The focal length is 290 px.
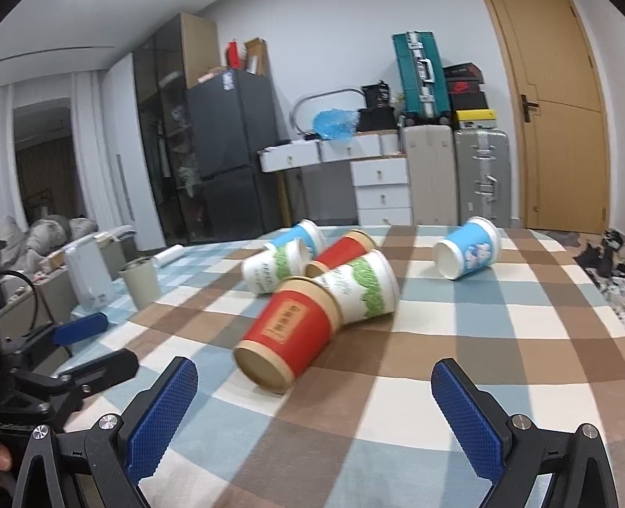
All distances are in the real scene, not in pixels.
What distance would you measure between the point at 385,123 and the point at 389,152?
22.8 cm

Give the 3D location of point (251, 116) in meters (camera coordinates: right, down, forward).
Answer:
(-0.552, -1.279, 2.367)

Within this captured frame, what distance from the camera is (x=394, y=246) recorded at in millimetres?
551

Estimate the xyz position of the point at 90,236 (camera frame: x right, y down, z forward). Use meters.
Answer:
(-0.783, -0.083, 0.776)

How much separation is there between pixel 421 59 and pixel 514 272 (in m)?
1.978

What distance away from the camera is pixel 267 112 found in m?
2.607

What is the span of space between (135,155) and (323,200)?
2.891 metres

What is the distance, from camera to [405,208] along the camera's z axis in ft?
6.321

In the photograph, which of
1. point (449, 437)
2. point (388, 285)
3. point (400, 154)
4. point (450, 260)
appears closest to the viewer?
point (449, 437)

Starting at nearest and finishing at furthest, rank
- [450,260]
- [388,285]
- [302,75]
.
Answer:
[388,285]
[450,260]
[302,75]

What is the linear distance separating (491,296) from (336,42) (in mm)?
2922

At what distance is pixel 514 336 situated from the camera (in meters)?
0.228

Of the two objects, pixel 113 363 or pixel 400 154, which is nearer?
pixel 113 363

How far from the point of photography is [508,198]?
62.28 inches

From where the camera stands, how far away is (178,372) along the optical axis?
0.298 feet

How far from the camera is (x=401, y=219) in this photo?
196.4 centimetres

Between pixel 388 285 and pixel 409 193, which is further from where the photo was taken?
pixel 409 193

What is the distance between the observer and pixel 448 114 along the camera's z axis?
5.608 ft

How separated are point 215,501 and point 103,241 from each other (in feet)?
4.508

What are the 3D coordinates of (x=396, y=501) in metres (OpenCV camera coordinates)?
(0.051, 0.144, 0.114)

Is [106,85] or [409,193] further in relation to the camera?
[106,85]

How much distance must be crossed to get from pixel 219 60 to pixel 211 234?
226.8 centimetres

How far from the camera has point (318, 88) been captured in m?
2.502
